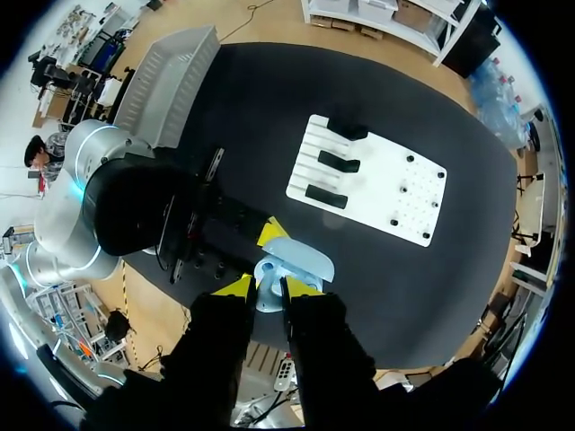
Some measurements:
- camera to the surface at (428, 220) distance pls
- ~10.6 in
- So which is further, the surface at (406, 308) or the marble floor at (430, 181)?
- Not visible
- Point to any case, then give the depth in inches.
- (301, 257), 4.4 in
